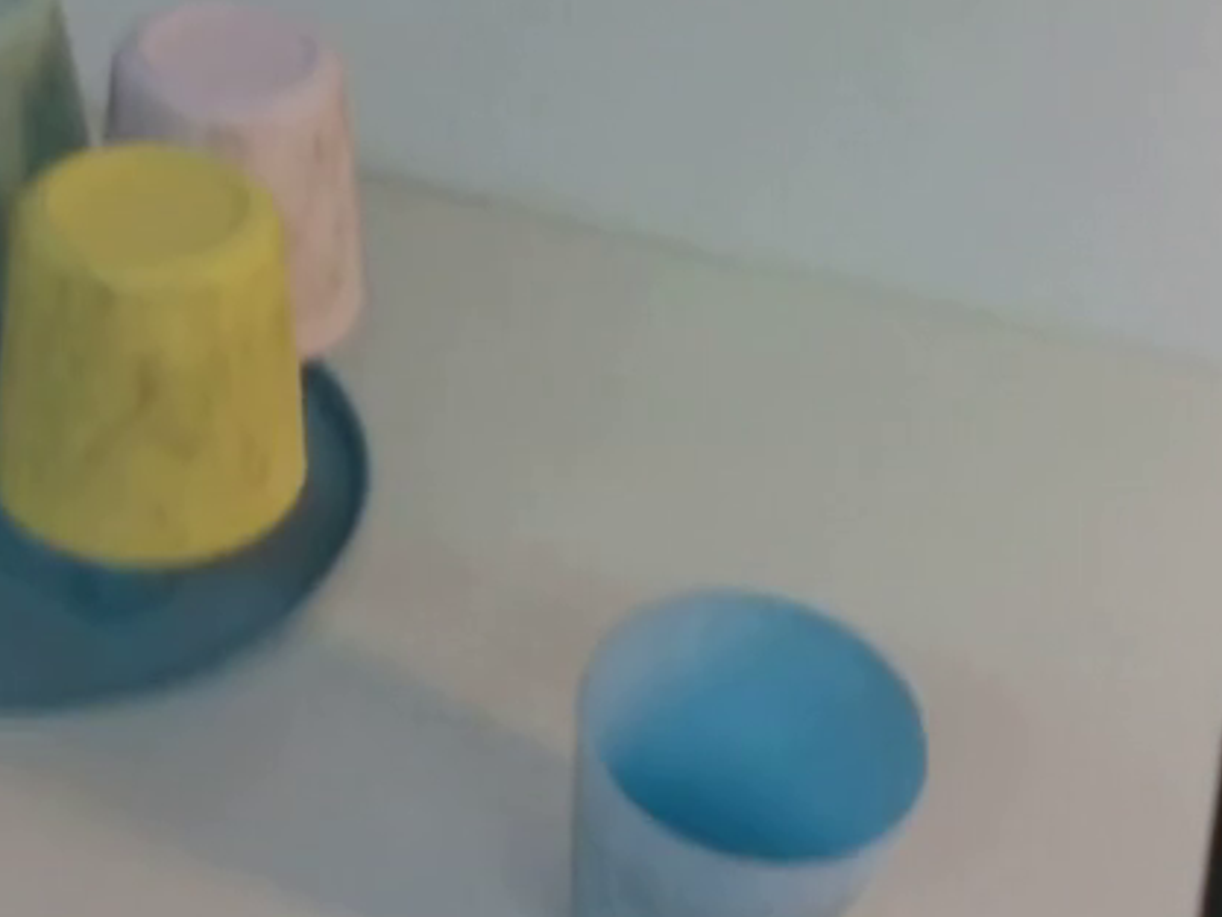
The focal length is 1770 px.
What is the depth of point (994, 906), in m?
0.462
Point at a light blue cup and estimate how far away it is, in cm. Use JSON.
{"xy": [748, 736], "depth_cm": 43.8}
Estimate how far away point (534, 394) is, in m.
0.587
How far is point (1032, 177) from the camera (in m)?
0.624
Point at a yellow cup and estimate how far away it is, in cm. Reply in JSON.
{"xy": [150, 385], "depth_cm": 39.5}
